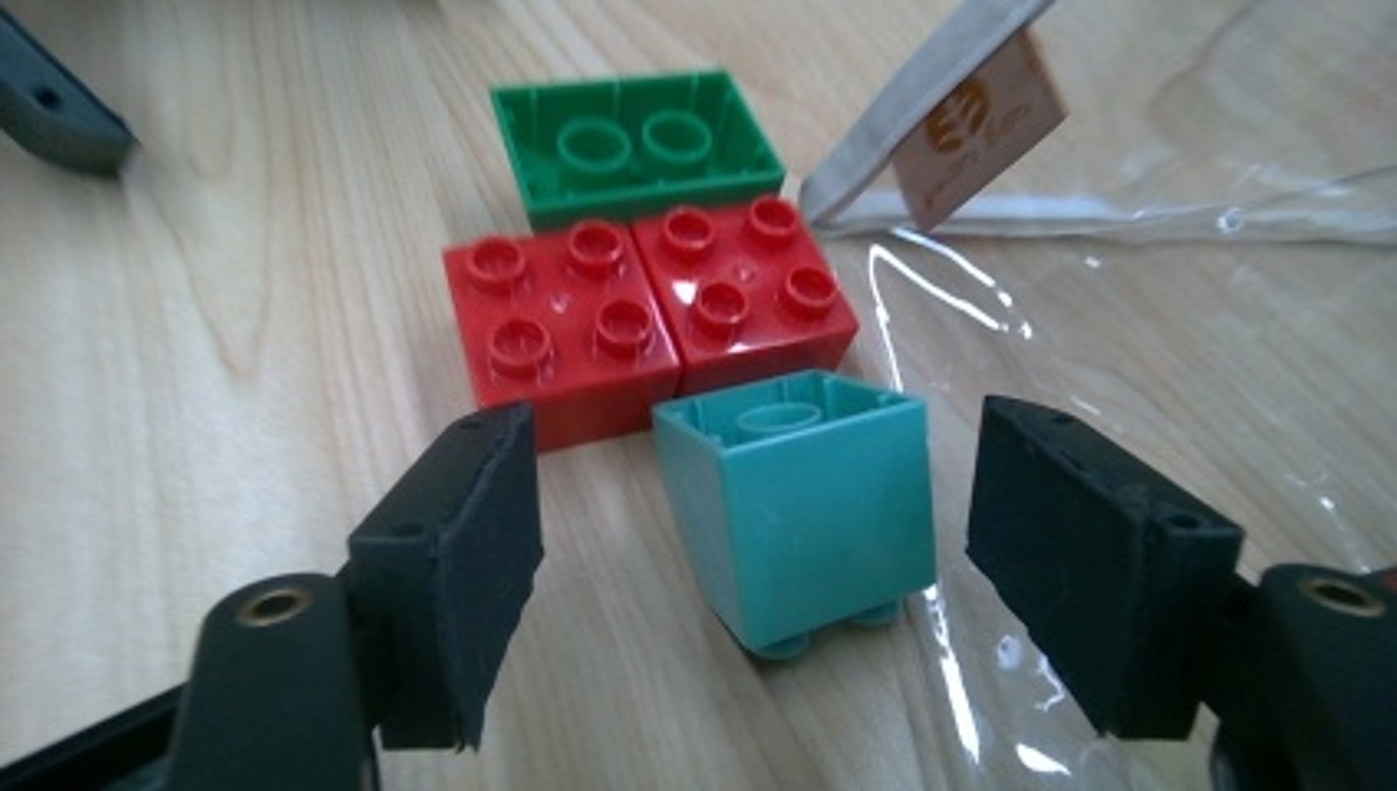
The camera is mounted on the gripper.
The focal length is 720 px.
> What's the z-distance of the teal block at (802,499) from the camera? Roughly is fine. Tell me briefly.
The depth of the teal block at (802,499) is 95 millimetres.
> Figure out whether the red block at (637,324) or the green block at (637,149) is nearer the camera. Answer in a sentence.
Of the green block at (637,149) and the red block at (637,324), the one in front from the camera's view is the red block.
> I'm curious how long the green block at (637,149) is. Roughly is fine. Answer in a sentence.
The object referred to as the green block at (637,149) is roughly 45 millimetres long.
